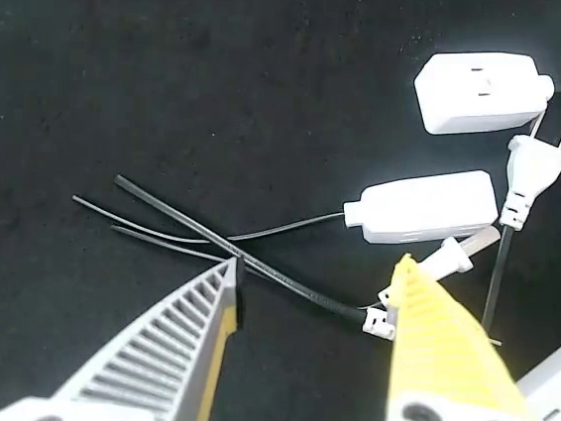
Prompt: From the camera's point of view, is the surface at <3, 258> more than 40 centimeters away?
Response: no

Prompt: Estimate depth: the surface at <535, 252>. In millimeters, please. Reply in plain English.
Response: Relative to the camera, the surface at <535, 252> sits at a depth of 197 millimeters.

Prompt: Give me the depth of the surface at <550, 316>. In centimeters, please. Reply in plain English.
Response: The depth of the surface at <550, 316> is 19.2 centimeters.

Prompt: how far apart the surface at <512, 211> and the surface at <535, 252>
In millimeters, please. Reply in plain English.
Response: The surface at <512, 211> and the surface at <535, 252> sit about 20 millimeters from each other.

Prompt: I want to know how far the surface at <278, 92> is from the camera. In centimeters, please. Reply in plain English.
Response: From the viewpoint of this photo, the surface at <278, 92> is 21.8 centimeters away.

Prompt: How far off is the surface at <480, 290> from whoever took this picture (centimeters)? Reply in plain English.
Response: From where the picture was taken, the surface at <480, 290> is about 19.4 centimeters away.

